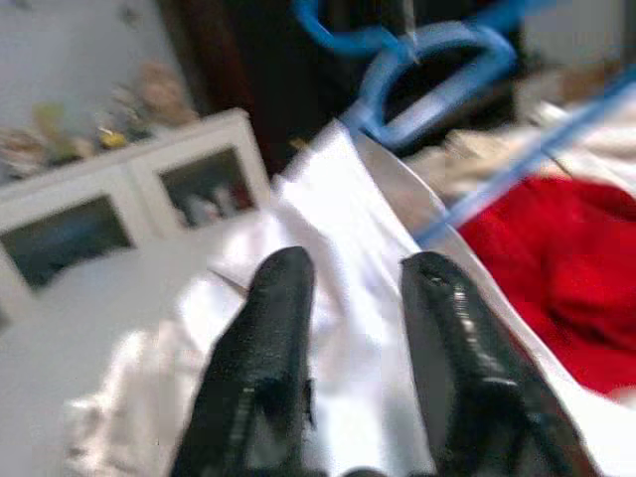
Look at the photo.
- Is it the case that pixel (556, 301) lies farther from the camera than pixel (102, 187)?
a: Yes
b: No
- b
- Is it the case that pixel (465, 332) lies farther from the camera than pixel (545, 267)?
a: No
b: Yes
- a
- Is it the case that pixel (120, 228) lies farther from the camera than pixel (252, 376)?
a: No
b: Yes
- b
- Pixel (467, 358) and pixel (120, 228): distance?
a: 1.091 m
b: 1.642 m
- a
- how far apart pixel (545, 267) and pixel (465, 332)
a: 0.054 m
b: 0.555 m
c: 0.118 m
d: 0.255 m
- d
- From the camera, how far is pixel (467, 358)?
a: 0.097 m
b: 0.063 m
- b
